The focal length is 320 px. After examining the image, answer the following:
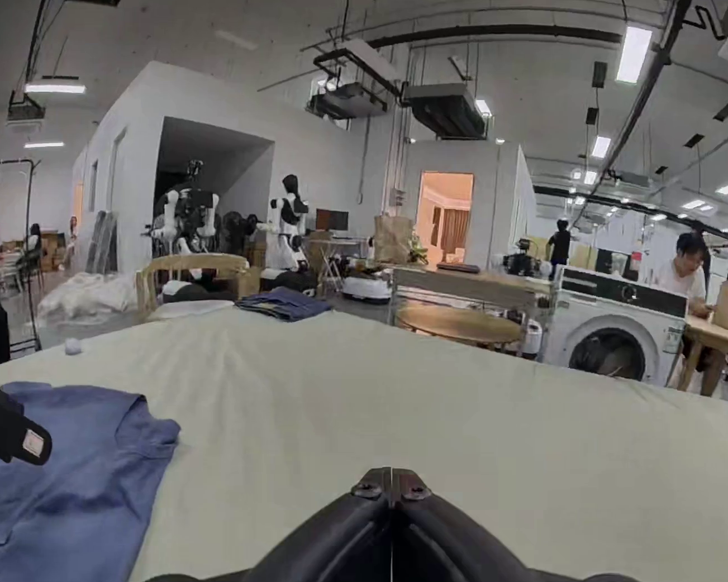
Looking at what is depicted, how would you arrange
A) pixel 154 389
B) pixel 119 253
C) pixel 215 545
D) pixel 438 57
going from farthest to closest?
1. pixel 438 57
2. pixel 119 253
3. pixel 154 389
4. pixel 215 545

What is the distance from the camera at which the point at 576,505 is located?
0.262 m

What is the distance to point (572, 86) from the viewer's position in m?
5.101

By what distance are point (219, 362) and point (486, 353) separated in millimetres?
696

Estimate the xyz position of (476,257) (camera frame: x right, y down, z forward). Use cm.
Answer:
(218.4, -69.5, 593.9)

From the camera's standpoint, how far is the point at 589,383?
646mm

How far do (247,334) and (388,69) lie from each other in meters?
4.696

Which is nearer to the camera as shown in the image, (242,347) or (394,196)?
(242,347)

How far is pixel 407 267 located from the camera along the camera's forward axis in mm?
1547

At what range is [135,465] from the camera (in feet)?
0.933

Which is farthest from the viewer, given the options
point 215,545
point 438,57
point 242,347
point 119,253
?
point 438,57

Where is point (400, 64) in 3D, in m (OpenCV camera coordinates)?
(0.600, -4.478, 5.263)

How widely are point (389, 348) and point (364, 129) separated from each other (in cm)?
638.4

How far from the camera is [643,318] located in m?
0.914

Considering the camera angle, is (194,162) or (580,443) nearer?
(580,443)

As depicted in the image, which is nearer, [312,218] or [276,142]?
[276,142]

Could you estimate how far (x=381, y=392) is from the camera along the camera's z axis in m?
0.554

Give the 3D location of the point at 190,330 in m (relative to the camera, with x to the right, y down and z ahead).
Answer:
(-0.464, 0.094, 0.769)

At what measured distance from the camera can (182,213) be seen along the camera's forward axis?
265.4cm

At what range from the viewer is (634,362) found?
95.7 cm

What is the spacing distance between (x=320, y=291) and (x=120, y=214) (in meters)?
2.880

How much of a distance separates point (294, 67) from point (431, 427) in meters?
6.558

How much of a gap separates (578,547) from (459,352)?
637 millimetres
